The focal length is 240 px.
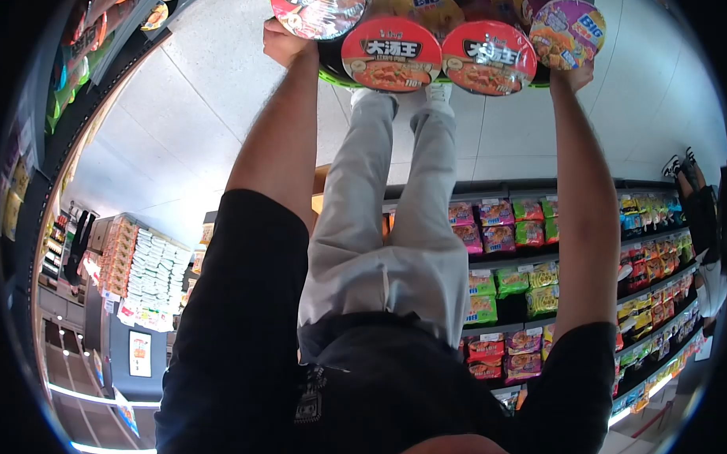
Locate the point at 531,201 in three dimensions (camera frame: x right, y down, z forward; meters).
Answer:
(1.041, -0.153, 1.233)

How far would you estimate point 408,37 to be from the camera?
24.9 centimetres

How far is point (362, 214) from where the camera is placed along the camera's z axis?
21.46 inches

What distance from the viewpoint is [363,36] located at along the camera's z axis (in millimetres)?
258

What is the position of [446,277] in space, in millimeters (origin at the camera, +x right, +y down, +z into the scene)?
(178, 110, 490)

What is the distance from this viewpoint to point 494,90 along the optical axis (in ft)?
0.977

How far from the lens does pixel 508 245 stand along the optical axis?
122.8cm

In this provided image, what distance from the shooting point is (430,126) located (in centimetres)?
73.5

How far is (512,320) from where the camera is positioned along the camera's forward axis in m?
1.107

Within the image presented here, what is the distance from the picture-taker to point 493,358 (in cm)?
104.9

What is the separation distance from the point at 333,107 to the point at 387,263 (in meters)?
0.755

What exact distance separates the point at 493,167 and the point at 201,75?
159.0 cm

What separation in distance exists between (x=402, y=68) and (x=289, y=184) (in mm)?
255

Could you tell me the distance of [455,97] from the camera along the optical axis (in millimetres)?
826

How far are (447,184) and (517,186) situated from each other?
3.303 ft

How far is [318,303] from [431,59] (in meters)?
0.481

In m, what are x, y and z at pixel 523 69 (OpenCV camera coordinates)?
(0.233, -0.228, 0.237)
